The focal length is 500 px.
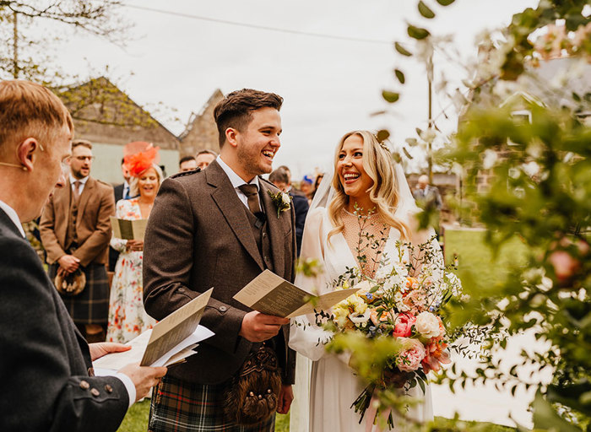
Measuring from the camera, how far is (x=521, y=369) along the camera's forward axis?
5449 millimetres

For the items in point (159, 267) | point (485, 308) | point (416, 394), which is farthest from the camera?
point (416, 394)

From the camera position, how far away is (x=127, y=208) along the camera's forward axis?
5.06m

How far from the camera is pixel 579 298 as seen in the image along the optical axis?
681 mm

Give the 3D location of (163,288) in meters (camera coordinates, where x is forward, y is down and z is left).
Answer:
(2.22, 0.32, 0.59)

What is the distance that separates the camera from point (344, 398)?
276 centimetres

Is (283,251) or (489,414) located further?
(489,414)

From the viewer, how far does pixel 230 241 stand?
2.37 meters

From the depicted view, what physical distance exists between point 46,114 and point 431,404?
8.56 ft

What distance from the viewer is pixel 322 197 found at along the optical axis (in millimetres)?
3475

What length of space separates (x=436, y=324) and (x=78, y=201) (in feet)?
13.9

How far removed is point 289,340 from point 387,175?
3.87 feet

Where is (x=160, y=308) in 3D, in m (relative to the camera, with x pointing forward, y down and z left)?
(2.21, 0.41, 0.60)

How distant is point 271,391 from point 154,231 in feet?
3.11

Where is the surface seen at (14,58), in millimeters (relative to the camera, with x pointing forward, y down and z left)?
(8289, -2624, 4679)

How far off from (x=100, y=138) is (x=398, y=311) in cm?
2443

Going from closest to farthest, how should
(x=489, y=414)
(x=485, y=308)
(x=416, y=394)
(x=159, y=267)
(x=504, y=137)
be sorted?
(x=504, y=137) < (x=485, y=308) < (x=159, y=267) < (x=416, y=394) < (x=489, y=414)

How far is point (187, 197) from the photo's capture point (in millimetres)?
2350

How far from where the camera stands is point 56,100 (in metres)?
1.48

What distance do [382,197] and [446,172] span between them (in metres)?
2.39

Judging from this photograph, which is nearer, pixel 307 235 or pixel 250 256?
pixel 250 256

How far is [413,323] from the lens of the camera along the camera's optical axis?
228 cm

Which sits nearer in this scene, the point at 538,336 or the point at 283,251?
the point at 538,336
